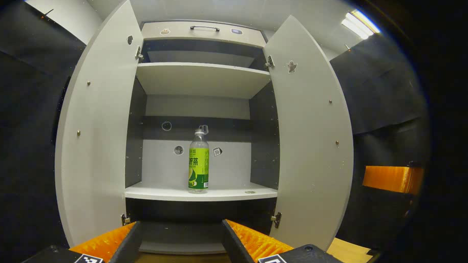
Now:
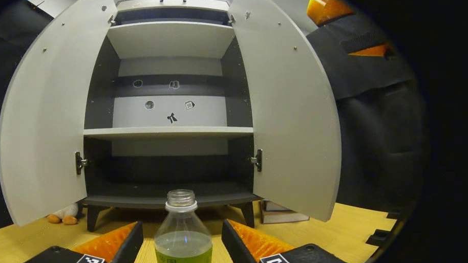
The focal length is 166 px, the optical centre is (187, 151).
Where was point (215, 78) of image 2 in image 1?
[243, 121]
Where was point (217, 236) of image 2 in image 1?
out of view
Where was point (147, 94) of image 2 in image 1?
[176, 138]
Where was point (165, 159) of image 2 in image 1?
[191, 203]
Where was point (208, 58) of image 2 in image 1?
[237, 99]
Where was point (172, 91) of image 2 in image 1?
[201, 136]
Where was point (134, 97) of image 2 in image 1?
[163, 141]
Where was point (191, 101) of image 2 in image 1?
[219, 147]
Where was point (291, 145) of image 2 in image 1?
[305, 220]
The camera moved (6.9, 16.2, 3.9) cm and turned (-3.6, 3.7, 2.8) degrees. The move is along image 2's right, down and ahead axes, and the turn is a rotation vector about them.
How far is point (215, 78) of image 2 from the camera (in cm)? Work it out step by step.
Match in image 1: (243, 121)
Lens distortion: too large to triangulate
Estimated depth ≈ 64.8 cm
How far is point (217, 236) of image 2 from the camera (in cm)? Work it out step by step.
Match in image 1: out of view, so can't triangulate
Estimated depth ≈ 39.3 cm
